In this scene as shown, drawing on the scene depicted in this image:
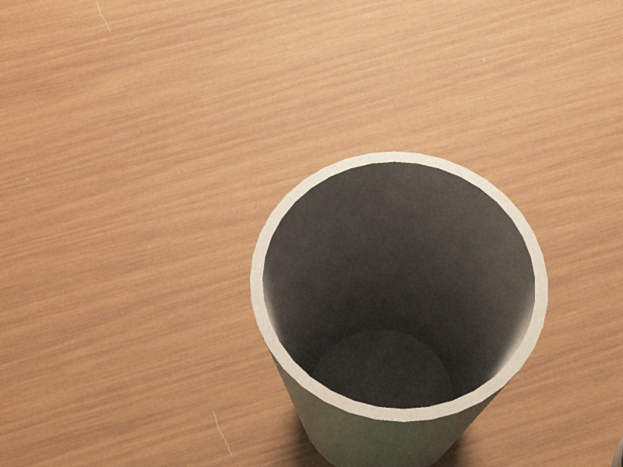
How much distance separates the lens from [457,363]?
348 mm

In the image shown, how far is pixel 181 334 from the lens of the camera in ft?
1.21

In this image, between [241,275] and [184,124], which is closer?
[241,275]

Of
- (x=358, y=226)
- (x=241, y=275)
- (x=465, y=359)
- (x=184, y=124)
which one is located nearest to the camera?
(x=358, y=226)

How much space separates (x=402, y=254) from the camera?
1.082ft

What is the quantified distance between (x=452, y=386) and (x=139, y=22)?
0.18m

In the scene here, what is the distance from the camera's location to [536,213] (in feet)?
1.27

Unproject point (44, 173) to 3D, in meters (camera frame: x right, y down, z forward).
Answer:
(-0.091, -0.021, 0.397)

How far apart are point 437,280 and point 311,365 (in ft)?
0.16

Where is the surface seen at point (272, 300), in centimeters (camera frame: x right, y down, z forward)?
(-1.0, 1.7, 29.3)

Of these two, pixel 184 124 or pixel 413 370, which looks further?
pixel 184 124

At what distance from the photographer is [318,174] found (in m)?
0.29

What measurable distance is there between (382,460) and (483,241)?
65mm

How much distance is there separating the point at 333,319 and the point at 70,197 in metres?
0.10

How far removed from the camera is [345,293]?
343 millimetres

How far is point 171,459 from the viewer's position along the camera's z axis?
350 millimetres

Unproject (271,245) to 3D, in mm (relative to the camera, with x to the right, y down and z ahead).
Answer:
(-10, 3, 287)

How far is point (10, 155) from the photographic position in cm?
40.0

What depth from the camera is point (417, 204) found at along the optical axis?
1.013ft

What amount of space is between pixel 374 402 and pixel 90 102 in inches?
5.85

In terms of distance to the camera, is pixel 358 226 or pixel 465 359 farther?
pixel 465 359

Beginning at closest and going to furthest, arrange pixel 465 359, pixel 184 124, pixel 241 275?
1. pixel 465 359
2. pixel 241 275
3. pixel 184 124

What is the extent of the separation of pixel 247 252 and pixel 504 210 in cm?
11.7
